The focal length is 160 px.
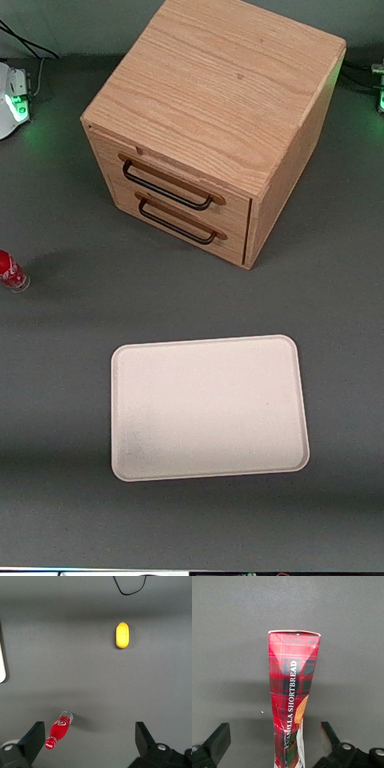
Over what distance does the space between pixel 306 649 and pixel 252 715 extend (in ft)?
0.545

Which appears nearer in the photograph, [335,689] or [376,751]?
[376,751]

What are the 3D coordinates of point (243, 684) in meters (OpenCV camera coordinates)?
(-0.069, 0.020, 0.236)

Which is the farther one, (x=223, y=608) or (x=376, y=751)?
(x=223, y=608)

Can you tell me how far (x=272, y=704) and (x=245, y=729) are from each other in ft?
0.457

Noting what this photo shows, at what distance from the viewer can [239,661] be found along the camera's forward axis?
0.229 meters

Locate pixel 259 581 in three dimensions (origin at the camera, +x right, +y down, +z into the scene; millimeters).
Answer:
(-39, -121, 208)

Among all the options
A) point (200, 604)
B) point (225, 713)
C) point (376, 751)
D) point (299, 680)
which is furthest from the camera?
point (225, 713)

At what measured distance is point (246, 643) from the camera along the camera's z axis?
0.224m

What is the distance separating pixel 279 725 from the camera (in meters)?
0.137

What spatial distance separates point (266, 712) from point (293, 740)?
4.52 inches

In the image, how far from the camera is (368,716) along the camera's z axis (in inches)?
9.97

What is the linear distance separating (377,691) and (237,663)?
0.220 m

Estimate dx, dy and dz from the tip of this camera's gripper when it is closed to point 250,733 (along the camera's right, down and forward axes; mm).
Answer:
(-48, 48, 91)

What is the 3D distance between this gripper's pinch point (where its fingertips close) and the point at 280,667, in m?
0.069

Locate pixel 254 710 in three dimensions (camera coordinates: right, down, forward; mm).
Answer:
(-53, 62, 245)

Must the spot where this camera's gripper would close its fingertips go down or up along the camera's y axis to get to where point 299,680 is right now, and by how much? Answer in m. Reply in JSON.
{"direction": "up", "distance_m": 0.047}

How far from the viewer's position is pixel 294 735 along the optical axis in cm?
13.9

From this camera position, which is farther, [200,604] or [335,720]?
[335,720]

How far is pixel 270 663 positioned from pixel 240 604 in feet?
0.417

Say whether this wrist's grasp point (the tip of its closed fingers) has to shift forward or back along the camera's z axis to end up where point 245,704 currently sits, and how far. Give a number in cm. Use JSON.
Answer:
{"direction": "forward", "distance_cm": 8.0}

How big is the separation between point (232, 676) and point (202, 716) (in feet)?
0.282

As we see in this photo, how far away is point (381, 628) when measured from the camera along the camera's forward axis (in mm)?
225

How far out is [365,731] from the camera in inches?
10.16

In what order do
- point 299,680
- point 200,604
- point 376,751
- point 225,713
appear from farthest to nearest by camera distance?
point 225,713
point 200,604
point 299,680
point 376,751

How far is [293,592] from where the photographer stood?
21.3 centimetres

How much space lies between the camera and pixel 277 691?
13.3 centimetres
